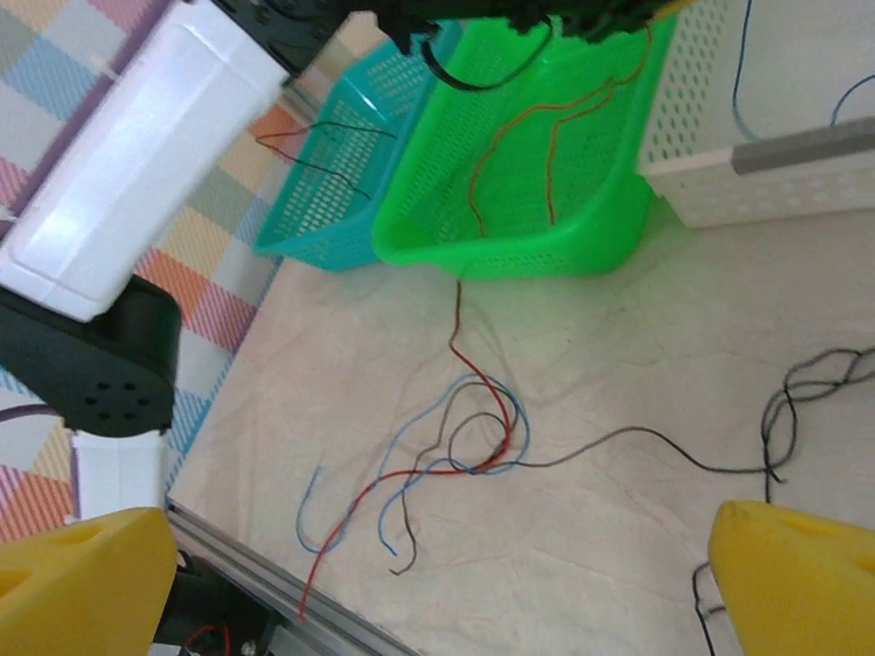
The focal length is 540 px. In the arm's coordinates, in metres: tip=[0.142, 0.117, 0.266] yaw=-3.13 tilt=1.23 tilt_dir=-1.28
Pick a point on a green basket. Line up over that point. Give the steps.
Green basket: pixel (520, 252)
Going straight down, the gripper lands: below the picture
Gap right in the picture: about -0.055 m
Gap up in the picture: about 0.249 m
Picture right, in the arm's axes = (cos(yaw), sin(yaw)) = (cos(-3.13), sin(-3.13)) = (-1.000, -0.012)
Picture up, in the arm's axes = (-sin(yaw), cos(yaw)) = (0.012, -1.000)
Move = gap right * picture right + gap up * picture up = -0.055 * (-1.000, -0.012) + 0.249 * (0.012, -1.000) = (0.058, -0.248) m
New position = tip + move = (0.142, 0.117) + (0.058, -0.248) = (0.200, -0.131) m
Length of the move = sqrt(0.058^2 + (-0.248)^2) = 0.255 m
Lined up before moving (within 0.02 m)? 0.255 >= 0.02, so no
